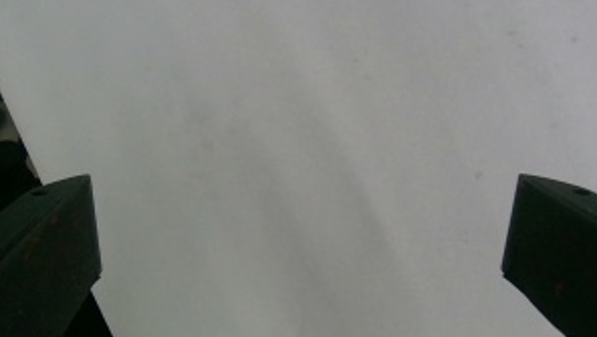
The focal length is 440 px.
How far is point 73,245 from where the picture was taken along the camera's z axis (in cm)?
8.3

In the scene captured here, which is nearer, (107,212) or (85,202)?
(85,202)

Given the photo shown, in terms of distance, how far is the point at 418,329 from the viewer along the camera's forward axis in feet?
0.600

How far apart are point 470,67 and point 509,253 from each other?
10.2 centimetres

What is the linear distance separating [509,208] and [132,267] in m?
0.156

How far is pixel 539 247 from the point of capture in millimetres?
90

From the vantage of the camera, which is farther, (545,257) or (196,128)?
(196,128)

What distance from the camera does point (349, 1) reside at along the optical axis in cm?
17.9

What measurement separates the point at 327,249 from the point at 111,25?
130 millimetres

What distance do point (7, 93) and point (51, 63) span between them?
24 millimetres

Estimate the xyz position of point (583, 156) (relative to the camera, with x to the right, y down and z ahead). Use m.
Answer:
(0.111, -0.005, 0.181)

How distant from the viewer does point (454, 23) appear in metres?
0.179

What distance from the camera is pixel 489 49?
0.180 m

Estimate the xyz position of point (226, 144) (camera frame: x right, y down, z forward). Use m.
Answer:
(-0.030, -0.010, 0.180)

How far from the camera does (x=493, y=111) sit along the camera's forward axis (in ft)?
0.591

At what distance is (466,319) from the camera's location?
18.3 centimetres

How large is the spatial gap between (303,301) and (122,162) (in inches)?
3.76

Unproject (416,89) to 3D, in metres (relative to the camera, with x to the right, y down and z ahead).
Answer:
(0.047, -0.032, 0.180)

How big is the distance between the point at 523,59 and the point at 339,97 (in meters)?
0.073

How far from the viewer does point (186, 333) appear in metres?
0.182
